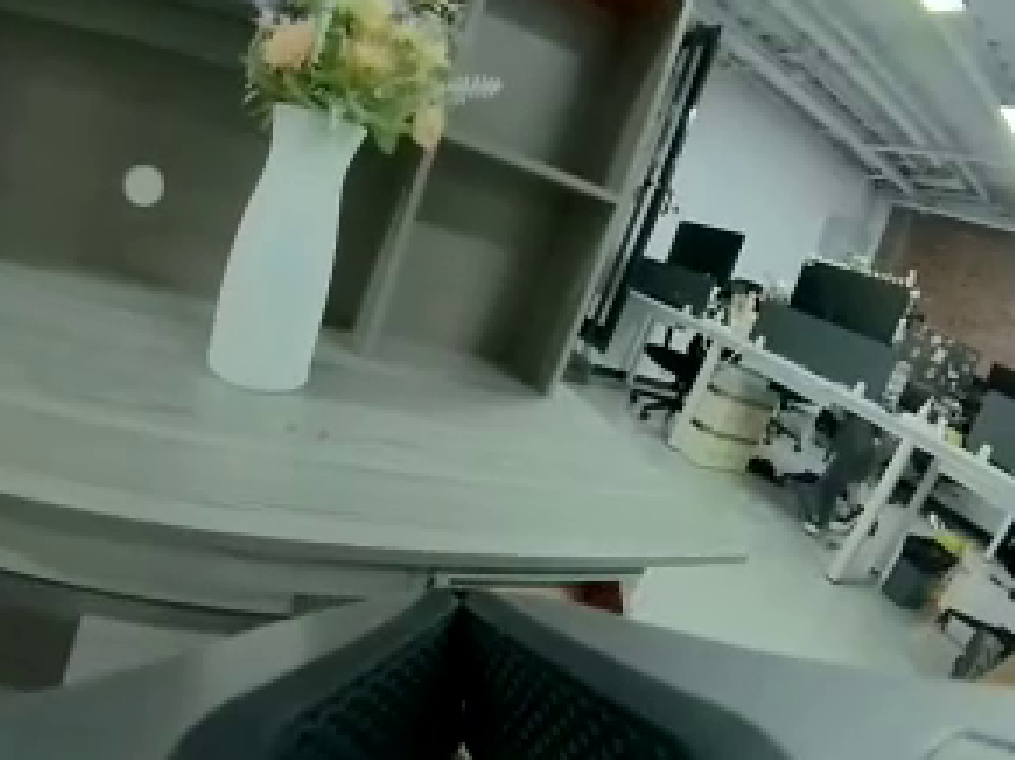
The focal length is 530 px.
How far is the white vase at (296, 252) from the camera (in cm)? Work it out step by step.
Real span ≈ 8.2 cm
Edges: (236, 237), (334, 262)
Span in the image = √((334 - 236)² + (262 - 237)²) = 101 px
Distance from the camera = focal length · real span / span in the image = 530 · 8.2 / 101 = 43.0 cm
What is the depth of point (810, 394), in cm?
214.7
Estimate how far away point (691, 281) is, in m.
2.964
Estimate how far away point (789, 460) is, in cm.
319.1
